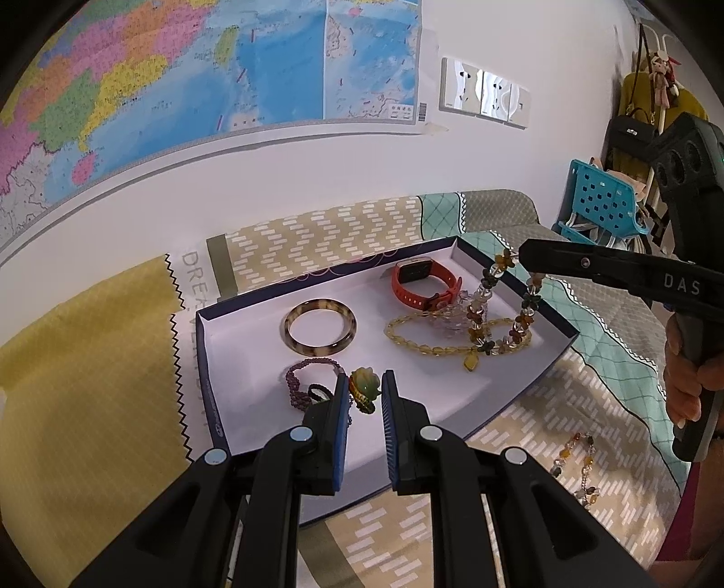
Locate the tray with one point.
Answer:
(208,362)

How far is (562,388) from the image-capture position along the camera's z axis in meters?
0.196

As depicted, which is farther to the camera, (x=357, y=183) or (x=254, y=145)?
(x=357, y=183)

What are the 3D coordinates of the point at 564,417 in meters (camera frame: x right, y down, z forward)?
(0.170, 0.088, 0.176)

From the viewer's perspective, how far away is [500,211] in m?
0.470

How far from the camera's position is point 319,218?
0.320m

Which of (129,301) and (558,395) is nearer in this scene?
(558,395)

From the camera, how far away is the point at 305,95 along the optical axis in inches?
9.11

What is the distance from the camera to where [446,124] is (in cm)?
33.5

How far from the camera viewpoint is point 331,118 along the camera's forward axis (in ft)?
0.866

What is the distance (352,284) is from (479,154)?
0.353 metres

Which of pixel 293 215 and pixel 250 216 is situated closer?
pixel 250 216

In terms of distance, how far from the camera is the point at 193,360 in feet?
0.678

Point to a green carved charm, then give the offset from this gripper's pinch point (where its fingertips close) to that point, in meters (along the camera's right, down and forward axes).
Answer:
(364, 384), offset (0.001, -0.002, -0.008)

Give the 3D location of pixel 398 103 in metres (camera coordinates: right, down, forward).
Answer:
(0.047, -0.272, 0.284)

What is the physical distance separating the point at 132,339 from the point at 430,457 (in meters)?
0.300

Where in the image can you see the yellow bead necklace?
[435,348]

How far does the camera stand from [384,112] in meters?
0.286

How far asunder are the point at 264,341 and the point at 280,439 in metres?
0.160

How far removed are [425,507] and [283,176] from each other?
33.9 centimetres
